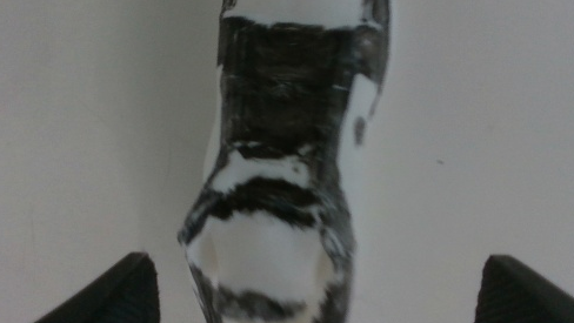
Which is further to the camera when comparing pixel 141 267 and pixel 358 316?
pixel 358 316

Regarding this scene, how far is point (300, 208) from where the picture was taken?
133mm

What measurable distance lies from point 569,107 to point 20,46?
0.666 ft

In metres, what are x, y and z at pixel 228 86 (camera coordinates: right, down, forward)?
(-0.016, -0.021, 0.145)

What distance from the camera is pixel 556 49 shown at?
17.6 centimetres

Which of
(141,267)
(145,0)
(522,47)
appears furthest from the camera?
(145,0)

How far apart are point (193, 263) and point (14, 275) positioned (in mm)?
127

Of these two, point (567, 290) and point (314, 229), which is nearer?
point (314, 229)

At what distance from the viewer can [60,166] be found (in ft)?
0.709

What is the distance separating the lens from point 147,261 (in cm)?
11.4

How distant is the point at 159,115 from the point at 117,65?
1.00 inches

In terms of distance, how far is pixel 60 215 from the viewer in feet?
0.721

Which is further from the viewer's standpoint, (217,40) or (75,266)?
(75,266)

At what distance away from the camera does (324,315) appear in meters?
0.146

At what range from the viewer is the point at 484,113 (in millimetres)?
183

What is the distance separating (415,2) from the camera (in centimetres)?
18.0

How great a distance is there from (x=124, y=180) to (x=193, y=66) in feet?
0.179

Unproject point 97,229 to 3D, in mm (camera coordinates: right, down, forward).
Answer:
(-78, 28, 218)

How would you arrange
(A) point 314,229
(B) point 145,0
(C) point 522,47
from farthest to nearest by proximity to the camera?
(B) point 145,0
(C) point 522,47
(A) point 314,229

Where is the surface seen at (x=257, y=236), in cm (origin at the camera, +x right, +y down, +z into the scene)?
(-0.7, 1.9, 13.3)

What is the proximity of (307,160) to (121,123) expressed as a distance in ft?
0.335

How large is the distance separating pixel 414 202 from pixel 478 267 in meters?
0.033

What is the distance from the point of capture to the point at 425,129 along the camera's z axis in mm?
188
